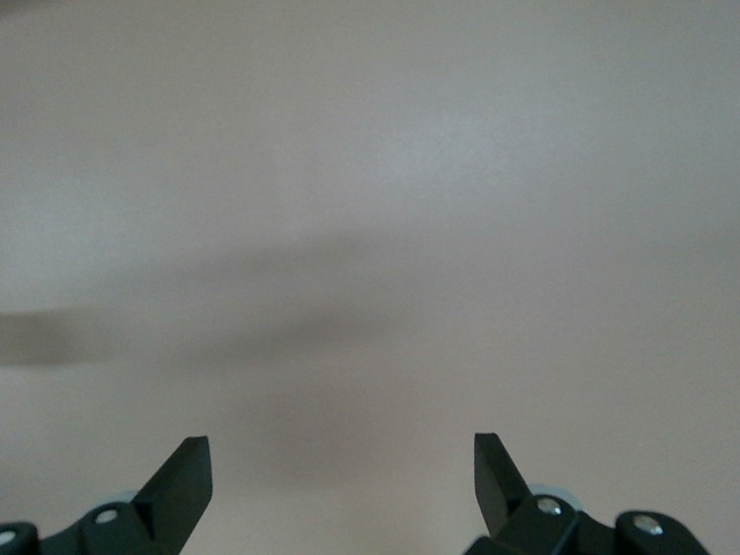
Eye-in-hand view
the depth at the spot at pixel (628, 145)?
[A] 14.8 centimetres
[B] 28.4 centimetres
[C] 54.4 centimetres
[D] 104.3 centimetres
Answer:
[C] 54.4 centimetres
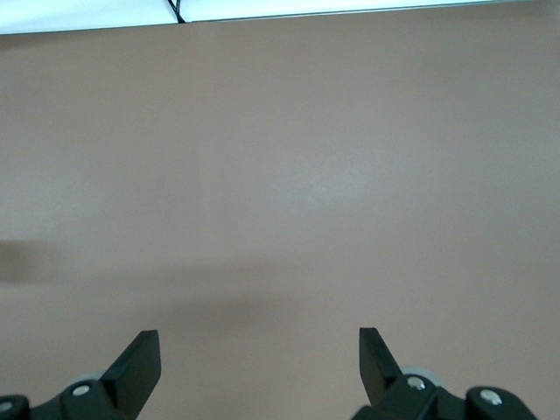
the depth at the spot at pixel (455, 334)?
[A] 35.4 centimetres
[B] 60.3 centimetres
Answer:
[B] 60.3 centimetres
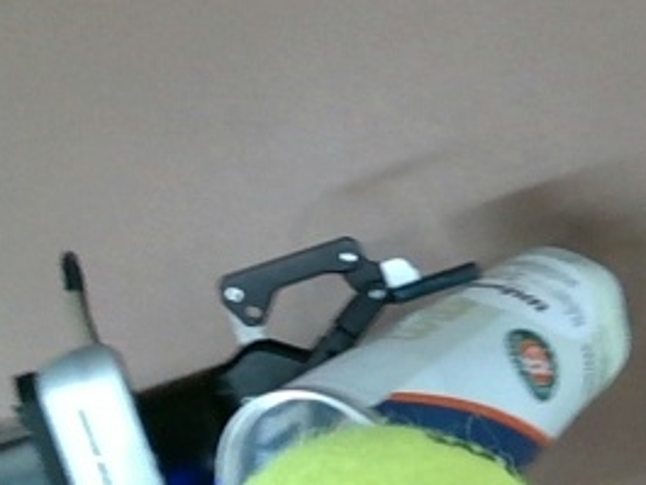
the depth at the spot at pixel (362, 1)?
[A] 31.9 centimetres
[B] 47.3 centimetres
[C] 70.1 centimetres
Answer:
[B] 47.3 centimetres
